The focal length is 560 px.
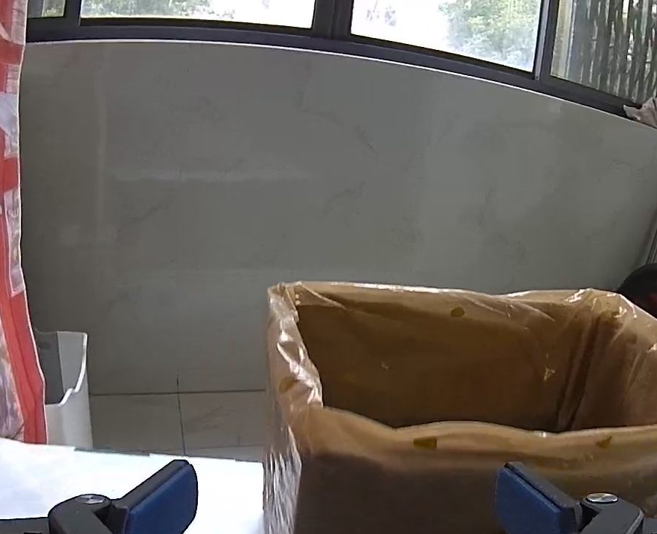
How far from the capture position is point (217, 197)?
1.440 m

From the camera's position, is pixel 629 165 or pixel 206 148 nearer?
pixel 206 148

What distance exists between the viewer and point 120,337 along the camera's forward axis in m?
1.482

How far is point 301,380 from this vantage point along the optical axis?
25.1 centimetres

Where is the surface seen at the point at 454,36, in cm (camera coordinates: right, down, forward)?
(39.1, -74.1, 163.4)

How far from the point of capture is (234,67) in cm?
134.6

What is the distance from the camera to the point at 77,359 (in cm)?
104.3

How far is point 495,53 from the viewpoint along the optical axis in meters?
1.685

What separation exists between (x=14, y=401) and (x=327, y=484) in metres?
0.605

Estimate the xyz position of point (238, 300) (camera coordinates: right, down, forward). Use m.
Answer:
(-0.251, 0.091, 1.543)

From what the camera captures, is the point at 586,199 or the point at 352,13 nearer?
the point at 352,13

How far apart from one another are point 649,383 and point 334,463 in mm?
292

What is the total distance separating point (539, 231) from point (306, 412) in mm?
1693

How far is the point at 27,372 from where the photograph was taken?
707mm

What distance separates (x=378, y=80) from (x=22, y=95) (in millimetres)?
933

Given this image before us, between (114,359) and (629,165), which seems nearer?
(114,359)

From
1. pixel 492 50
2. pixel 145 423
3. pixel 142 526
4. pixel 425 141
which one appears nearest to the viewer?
pixel 142 526

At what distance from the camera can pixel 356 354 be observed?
409 millimetres

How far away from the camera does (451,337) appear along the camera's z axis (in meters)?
0.419

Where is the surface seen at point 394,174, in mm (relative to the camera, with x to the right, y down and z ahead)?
(184, -262, 1554)

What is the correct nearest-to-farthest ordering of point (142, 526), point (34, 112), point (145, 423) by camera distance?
point (142, 526) → point (34, 112) → point (145, 423)

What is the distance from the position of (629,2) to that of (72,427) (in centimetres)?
233.8

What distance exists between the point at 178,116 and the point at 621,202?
1508 mm
